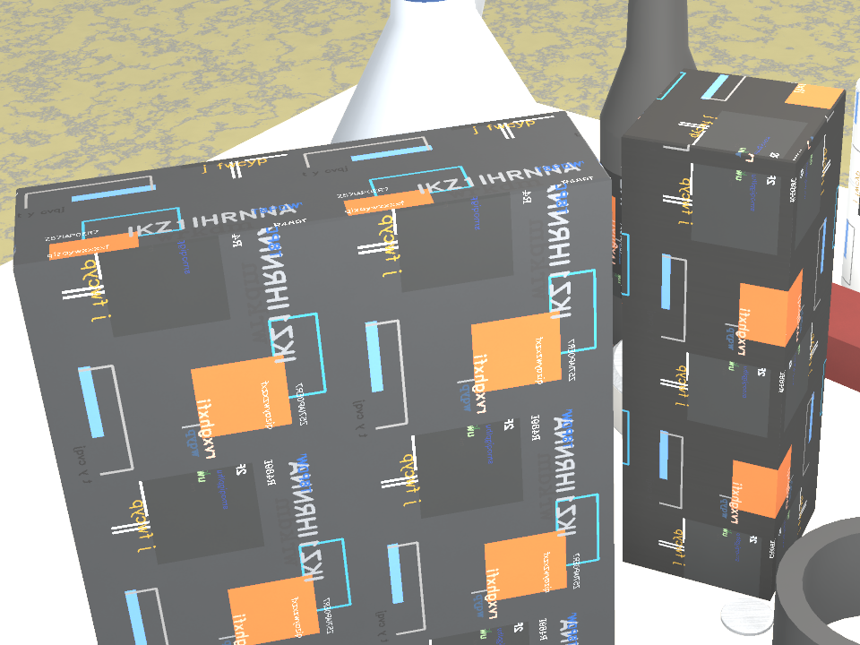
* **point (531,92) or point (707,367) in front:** point (707,367)
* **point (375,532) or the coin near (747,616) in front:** point (375,532)
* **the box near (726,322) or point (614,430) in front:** the box near (726,322)
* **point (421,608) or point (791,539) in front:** point (421,608)
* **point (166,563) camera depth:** 56.6 cm
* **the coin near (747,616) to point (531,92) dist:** 217.6 cm
